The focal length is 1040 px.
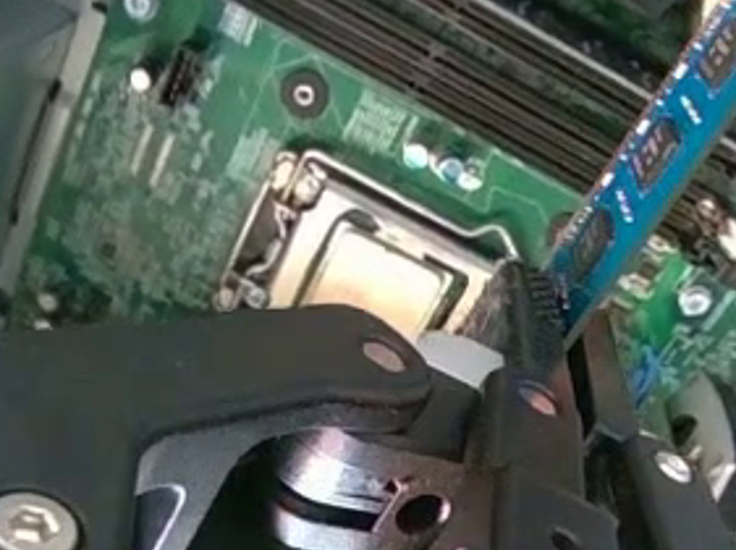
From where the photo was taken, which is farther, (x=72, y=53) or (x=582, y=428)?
(x=72, y=53)

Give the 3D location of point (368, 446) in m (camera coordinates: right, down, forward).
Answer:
(0.000, 0.019, 0.113)

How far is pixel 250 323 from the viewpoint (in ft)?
0.37

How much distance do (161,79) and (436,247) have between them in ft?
0.26

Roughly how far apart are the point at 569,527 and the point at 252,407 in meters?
0.03

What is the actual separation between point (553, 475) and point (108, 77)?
0.19m

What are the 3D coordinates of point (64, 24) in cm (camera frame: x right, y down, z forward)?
(-7.3, -6.0, 27.0)

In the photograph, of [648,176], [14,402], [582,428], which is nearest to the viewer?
[14,402]

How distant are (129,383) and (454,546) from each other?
3.4 cm

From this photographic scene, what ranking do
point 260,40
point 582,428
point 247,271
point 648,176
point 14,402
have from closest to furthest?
point 14,402, point 582,428, point 648,176, point 260,40, point 247,271

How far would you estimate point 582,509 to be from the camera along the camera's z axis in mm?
101

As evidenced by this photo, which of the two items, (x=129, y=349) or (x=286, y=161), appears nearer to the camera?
(x=129, y=349)

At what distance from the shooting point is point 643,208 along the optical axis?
154 millimetres

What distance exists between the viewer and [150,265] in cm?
29.0

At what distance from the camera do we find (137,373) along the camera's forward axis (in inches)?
3.82

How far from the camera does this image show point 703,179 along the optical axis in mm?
251

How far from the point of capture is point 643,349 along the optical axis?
0.901ft

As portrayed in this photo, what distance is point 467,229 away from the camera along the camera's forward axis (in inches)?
10.67

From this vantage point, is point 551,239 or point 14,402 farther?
point 551,239

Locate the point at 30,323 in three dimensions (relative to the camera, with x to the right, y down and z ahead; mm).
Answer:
(-95, 14, 303)

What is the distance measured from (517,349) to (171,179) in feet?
0.52

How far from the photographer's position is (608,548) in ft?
0.31

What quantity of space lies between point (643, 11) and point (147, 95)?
0.404ft
